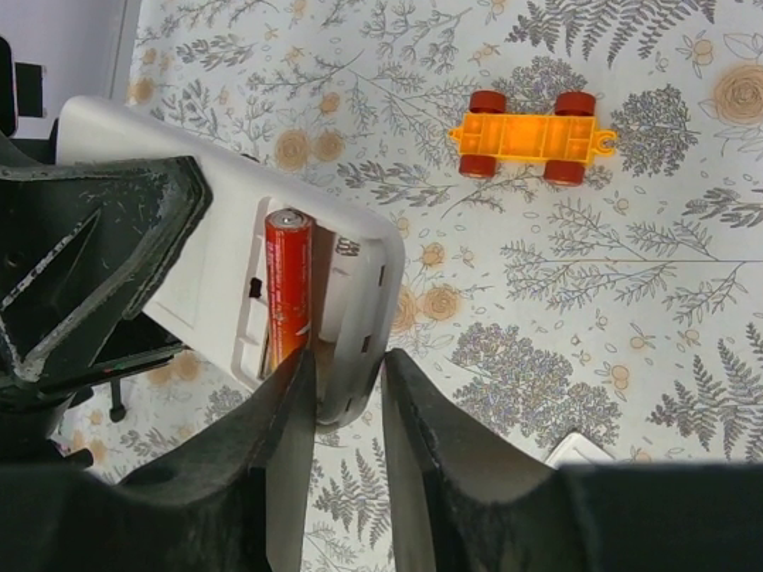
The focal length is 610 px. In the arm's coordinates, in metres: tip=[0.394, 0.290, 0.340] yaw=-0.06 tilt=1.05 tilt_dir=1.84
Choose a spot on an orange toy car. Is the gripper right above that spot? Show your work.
Orange toy car: at (564, 140)
Where the gripper would land: (347, 361)
Offset right in the image ≈ -0.004 m
Offset up in the image ≈ 0.141 m
Image right, in the arm's axes = (cos(yaw), sin(yaw)) = (cos(-0.06), sin(-0.06)) = (0.998, -0.060)
Image up, in the arm's axes = (-sin(yaw), cos(yaw)) = (0.060, 0.998)
Move = offset right * image right + offset up * image up = -0.004 * (0.998, -0.060) + 0.141 * (0.060, 0.998) = (0.004, 0.141) m
Goal = tip + move = (0.394, 0.290) + (0.004, 0.141) = (0.398, 0.431) m
Distance to move = sqrt(0.004^2 + 0.141^2) = 0.141 m
Lined up (within 0.02 m)? 0.141 >= 0.02, so no
